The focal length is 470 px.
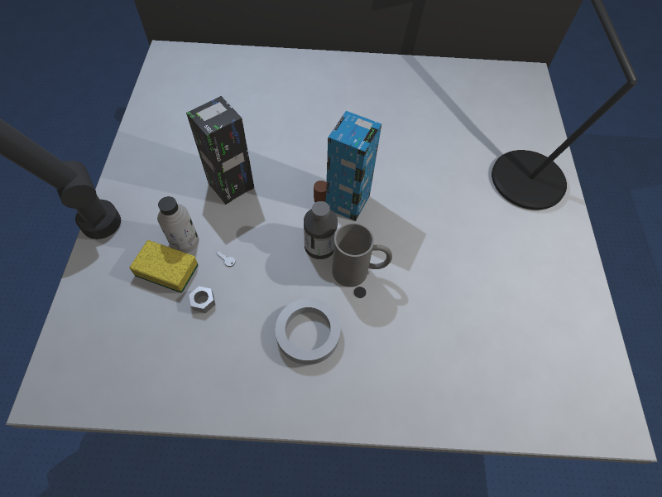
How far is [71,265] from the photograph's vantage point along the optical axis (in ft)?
2.791

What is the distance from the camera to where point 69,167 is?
763 millimetres

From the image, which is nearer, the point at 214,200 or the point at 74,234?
the point at 214,200

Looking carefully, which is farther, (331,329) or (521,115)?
(521,115)

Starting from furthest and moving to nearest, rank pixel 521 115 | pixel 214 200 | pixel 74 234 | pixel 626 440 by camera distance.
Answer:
pixel 74 234 → pixel 521 115 → pixel 214 200 → pixel 626 440

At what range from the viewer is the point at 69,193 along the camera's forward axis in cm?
76.4

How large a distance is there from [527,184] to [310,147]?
45.8 centimetres

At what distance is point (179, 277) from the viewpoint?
80.9cm

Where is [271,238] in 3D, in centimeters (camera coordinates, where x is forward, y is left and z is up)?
(89.2, 11.4, 1.8)

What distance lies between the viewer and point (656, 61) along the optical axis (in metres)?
2.240

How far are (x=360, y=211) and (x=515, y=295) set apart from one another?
1.071 feet

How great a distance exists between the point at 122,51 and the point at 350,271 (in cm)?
194.0

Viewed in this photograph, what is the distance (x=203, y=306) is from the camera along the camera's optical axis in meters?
0.796

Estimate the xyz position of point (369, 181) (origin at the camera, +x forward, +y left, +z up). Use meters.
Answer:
(0.884, -0.073, 0.126)

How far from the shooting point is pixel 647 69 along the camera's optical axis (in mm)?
2207

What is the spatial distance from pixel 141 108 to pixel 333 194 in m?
0.513

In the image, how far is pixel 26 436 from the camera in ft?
4.330
